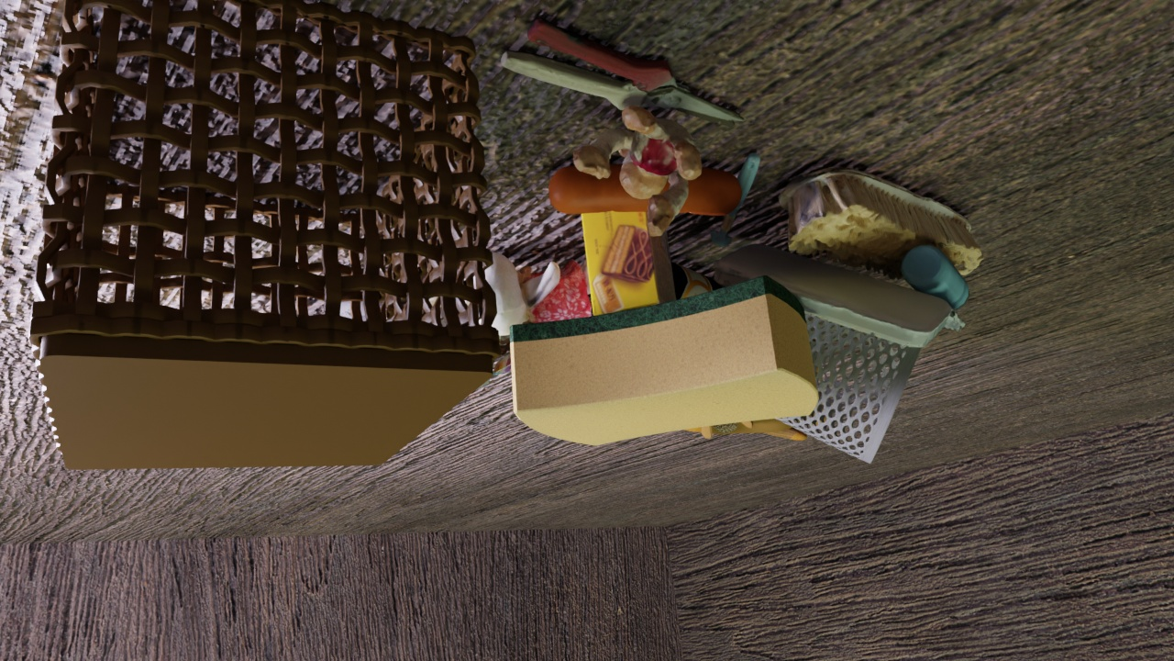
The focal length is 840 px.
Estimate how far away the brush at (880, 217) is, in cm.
79.5
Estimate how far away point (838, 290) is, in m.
0.78
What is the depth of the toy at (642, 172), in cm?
61.4
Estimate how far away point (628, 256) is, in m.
0.73
